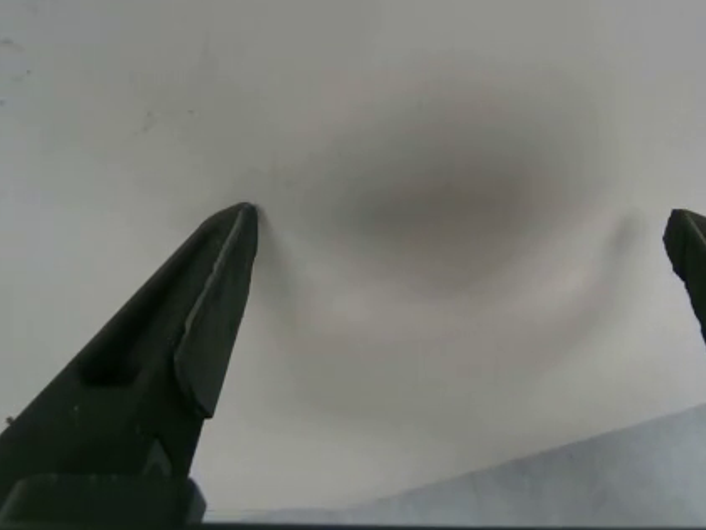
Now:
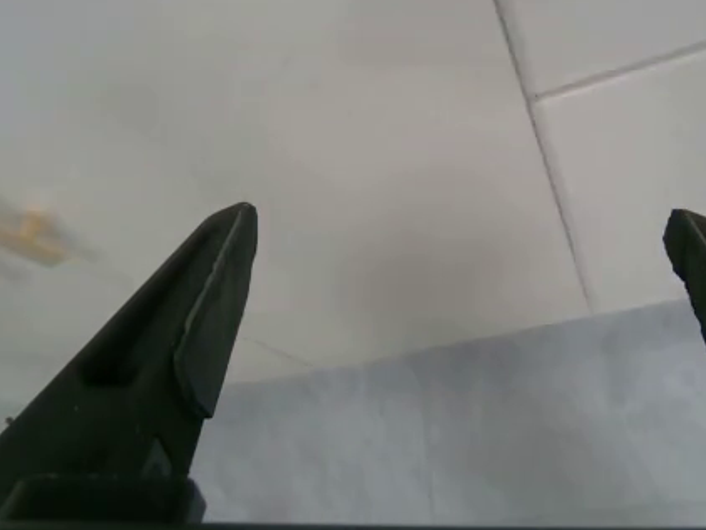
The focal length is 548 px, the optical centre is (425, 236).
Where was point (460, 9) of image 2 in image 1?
out of view
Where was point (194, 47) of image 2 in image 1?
out of view
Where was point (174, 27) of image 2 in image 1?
out of view
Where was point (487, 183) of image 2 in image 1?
[583, 288]
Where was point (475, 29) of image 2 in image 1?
out of view
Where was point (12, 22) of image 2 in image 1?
out of view
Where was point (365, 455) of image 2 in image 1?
out of view
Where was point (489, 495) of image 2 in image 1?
out of view
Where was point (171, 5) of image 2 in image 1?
out of view
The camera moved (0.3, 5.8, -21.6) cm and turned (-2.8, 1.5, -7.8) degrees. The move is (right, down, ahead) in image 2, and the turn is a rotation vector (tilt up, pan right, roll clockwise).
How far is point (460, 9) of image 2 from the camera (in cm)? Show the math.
Match in image 1: out of view, so can't triangulate
Depth by eye ≈ 28.6 cm
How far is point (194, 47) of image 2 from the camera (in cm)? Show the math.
Match in image 1: out of view, so can't triangulate
Depth by eye ≈ 29.1 cm
